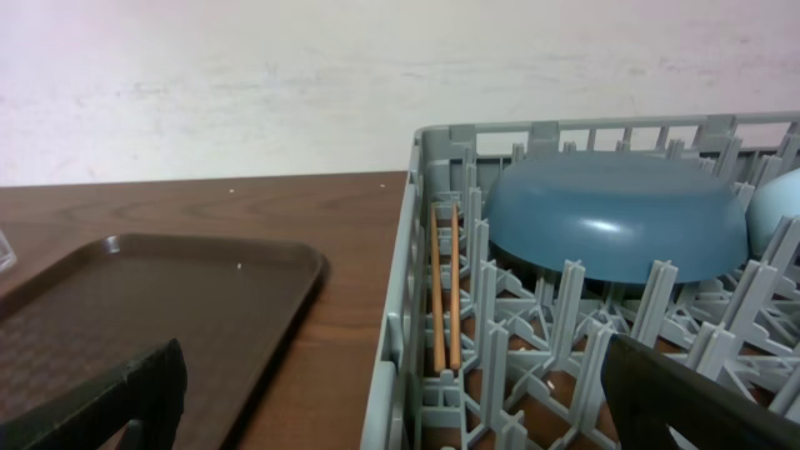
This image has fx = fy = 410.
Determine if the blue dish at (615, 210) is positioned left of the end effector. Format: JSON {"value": false}
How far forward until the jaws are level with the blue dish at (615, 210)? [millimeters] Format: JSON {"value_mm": 177}
